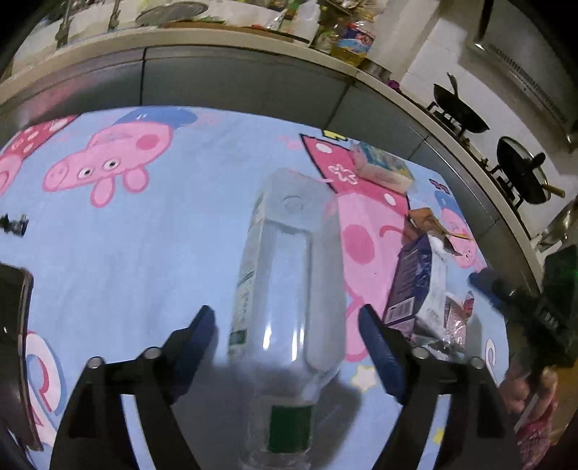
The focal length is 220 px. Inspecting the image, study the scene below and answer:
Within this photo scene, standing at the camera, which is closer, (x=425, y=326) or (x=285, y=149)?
(x=425, y=326)

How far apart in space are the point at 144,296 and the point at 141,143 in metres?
0.189

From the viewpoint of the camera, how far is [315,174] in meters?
0.268

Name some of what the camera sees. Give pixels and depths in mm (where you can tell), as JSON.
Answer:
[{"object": "wok", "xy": [459, 112]}, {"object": "small printed box", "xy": [383, 170], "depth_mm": 289}, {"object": "clear plastic bottle", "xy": [289, 260]}, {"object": "cartoon-print tablecloth", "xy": [145, 253], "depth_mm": 146}]

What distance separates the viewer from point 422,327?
0.148m

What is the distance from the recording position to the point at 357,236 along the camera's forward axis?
0.770ft

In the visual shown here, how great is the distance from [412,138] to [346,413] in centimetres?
81.0

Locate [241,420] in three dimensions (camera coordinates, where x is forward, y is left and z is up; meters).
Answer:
(0.112, 0.030, -0.114)

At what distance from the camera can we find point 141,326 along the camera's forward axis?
12.1 cm

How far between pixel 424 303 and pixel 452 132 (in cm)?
83.5

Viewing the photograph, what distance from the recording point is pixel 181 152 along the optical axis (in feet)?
0.699

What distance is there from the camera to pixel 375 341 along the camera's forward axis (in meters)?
0.089

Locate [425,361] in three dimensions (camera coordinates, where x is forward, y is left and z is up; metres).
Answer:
(0.063, -0.052, -0.042)

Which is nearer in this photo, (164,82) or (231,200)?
(231,200)

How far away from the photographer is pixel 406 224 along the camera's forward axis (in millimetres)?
286

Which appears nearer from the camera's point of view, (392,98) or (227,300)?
(227,300)

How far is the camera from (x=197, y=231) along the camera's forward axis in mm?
173

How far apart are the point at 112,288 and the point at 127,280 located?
1.4cm
